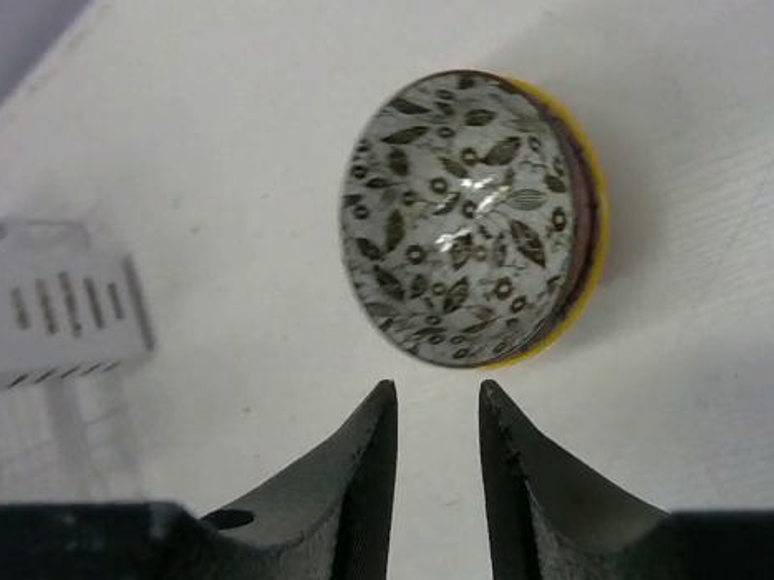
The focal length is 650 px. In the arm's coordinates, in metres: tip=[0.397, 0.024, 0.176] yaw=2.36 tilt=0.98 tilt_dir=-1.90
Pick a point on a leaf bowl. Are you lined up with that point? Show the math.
Leaf bowl: pixel (474, 212)
Spot straight below the gripper: (647, 331)
Offset right in the image ≈ -0.073 m
Offset up in the image ≈ 0.053 m
Image right, in the arm's axes = (cos(yaw), sin(yaw)) = (cos(2.36), sin(2.36)) = (-0.710, 0.704)
Image up, in the arm's axes = (-sin(yaw), cos(yaw)) = (-0.704, -0.710)
Move = offset right × image right + offset up × image up = -0.073 × (-0.710, 0.704) + 0.053 × (-0.704, -0.710) = (0.015, -0.089) m
New position = tip + move = (0.397, 0.024) + (0.015, -0.089) = (0.412, -0.065) m
Distance to move = √(0.015² + (-0.089)²) = 0.090 m
Lined up (within 0.02 m)? 0.090 ≥ 0.02, so no
